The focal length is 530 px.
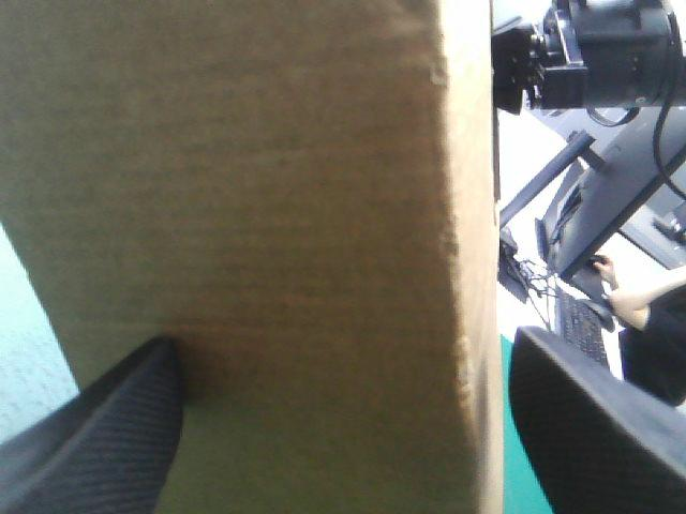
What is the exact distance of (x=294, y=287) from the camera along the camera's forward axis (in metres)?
0.103

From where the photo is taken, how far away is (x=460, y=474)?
0.108 metres

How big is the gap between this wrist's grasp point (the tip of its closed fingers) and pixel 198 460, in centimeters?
4.5

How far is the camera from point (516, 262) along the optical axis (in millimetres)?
1336

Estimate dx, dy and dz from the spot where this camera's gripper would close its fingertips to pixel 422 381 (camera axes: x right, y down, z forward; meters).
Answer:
(0.015, -0.003, -0.018)

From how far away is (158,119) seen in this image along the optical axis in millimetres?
97

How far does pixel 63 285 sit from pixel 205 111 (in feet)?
0.187

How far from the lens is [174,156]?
0.326ft

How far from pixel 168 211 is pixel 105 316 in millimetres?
34

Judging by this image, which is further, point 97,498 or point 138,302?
point 138,302

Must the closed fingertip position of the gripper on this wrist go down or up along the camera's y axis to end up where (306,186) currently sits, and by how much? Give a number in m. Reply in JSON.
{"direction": "up", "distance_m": 0.039}

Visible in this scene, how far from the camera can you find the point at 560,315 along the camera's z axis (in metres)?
1.143

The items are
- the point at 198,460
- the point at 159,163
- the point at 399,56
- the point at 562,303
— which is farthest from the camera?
the point at 562,303

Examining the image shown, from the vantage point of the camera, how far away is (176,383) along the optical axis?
11.5 cm

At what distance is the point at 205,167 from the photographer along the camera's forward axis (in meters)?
0.098

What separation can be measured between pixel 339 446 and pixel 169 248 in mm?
55

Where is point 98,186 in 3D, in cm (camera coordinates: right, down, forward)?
(-4.8, -0.9, 10.7)

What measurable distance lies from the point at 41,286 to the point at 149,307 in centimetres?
2.8

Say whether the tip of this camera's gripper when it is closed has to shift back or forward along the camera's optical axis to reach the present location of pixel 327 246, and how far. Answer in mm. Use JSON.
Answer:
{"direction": "back", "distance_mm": 23}

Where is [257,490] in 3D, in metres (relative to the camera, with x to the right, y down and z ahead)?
(-0.019, 0.063, 0.129)

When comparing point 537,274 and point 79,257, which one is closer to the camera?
point 79,257

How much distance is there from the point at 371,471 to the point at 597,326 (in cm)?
121.4

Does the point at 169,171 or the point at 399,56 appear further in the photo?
the point at 169,171

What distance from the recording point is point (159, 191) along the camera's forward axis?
0.339ft

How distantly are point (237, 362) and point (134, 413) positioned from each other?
0.98 inches

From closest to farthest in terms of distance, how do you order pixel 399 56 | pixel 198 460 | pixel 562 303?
pixel 399 56
pixel 198 460
pixel 562 303

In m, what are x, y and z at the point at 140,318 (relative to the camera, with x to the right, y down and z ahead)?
(-0.044, 0.019, 0.118)
